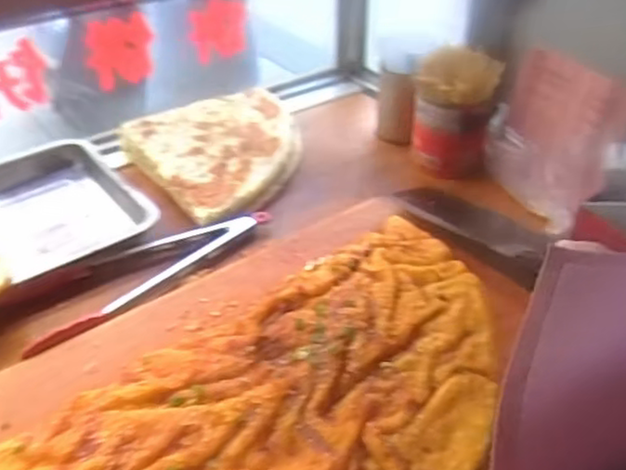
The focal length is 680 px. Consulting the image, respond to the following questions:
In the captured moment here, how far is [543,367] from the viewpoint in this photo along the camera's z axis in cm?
21.2

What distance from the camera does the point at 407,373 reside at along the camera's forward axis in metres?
0.582

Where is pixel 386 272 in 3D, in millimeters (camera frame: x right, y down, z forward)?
(73, 37, 675)

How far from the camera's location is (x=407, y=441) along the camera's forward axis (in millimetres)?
533

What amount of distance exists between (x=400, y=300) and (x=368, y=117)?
563mm

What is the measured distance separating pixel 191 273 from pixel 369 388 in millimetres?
279

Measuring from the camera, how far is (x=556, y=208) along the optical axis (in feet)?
2.793

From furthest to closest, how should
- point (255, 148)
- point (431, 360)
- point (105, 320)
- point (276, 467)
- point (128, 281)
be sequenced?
point (255, 148)
point (128, 281)
point (105, 320)
point (431, 360)
point (276, 467)

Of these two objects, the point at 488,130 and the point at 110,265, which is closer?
the point at 110,265

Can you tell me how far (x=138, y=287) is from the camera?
75.1 centimetres

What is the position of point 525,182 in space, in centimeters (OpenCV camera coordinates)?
(29.1, -7.2, 92.6)

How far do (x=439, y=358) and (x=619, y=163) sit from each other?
0.388 metres

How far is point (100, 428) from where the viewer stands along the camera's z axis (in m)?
0.530

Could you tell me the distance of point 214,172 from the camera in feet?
2.887

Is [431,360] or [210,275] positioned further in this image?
[210,275]

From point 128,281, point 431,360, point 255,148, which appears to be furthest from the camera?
point 255,148

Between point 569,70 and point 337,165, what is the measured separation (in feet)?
1.086

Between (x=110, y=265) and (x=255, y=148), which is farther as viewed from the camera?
(x=255, y=148)

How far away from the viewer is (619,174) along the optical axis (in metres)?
0.813

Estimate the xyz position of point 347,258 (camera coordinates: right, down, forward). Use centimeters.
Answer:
(3.6, 2.4, 69.8)

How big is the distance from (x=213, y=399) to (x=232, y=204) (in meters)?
0.330

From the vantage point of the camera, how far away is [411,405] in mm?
560

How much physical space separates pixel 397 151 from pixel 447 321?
42.6cm
